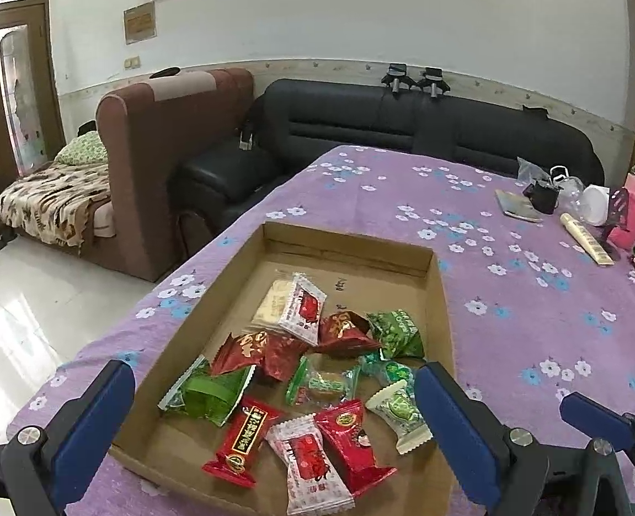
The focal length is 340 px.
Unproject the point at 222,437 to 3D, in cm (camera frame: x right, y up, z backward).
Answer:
(-6.2, -12.3, -20.2)

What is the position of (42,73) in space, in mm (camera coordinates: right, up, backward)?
(-2389, 1714, -1934)

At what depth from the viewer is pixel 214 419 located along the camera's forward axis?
19.4 cm

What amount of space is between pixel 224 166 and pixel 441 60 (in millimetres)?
1242

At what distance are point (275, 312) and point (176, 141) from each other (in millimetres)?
1301

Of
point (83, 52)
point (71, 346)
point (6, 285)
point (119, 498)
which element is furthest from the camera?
point (83, 52)

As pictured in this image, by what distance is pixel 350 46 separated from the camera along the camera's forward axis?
1574 mm

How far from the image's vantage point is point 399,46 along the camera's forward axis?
149.8 cm

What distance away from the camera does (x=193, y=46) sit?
5.858ft

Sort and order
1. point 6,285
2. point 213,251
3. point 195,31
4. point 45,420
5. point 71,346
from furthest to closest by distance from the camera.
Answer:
point 195,31 > point 6,285 > point 71,346 > point 213,251 > point 45,420

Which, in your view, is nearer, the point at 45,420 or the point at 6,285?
the point at 45,420

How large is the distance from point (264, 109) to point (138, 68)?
1.245m

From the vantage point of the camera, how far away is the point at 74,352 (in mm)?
1118

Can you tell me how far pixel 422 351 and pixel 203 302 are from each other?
190 millimetres

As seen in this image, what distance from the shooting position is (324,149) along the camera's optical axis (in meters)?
1.562

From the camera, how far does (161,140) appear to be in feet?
4.071

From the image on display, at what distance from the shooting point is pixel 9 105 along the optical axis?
5.689 ft

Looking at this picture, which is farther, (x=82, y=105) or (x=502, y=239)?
(x=82, y=105)

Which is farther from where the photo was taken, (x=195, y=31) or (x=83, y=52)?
(x=83, y=52)

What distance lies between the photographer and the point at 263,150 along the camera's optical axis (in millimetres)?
1622

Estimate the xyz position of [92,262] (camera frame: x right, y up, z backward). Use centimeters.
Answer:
(-128.0, -2.3, -163.6)

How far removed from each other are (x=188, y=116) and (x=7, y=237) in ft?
6.227

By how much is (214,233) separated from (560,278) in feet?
4.247
